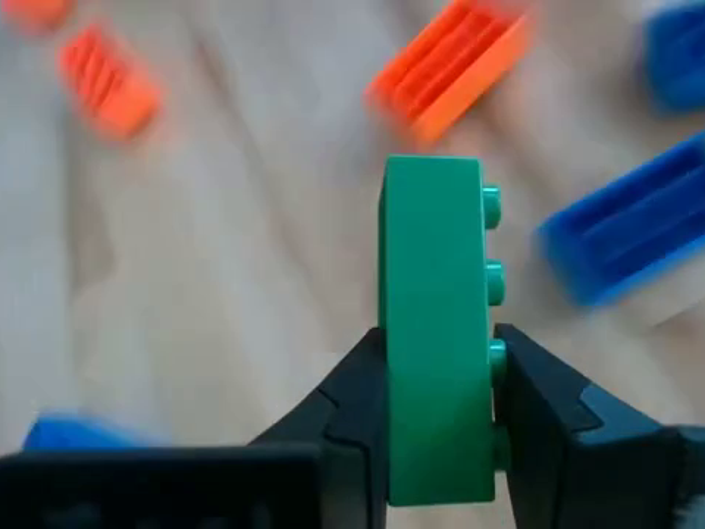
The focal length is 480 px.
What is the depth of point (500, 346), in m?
0.09
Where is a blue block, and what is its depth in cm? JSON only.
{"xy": [682, 203], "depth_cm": 15.8}
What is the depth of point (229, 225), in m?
0.23
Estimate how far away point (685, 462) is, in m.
0.04
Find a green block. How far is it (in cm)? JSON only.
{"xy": [439, 279], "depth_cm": 9.3}
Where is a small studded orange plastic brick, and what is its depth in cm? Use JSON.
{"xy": [469, 46], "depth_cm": 19.9}
